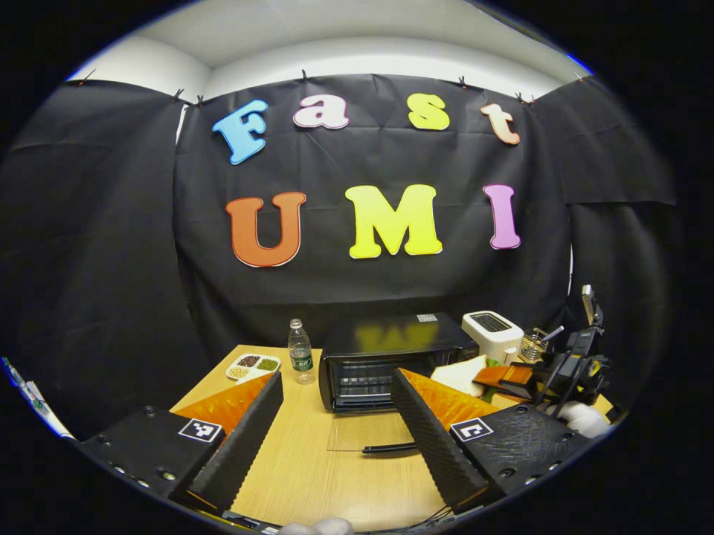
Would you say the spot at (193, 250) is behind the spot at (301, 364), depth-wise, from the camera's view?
Yes.

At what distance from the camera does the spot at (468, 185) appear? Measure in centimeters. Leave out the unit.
81.7

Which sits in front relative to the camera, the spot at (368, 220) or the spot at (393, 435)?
spot at (393, 435)

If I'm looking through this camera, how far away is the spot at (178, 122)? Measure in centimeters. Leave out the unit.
62.2

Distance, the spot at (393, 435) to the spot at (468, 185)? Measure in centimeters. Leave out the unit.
95.9

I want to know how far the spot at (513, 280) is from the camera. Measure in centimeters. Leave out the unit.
83.8

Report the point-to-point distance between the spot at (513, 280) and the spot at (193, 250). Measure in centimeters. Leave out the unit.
128.9

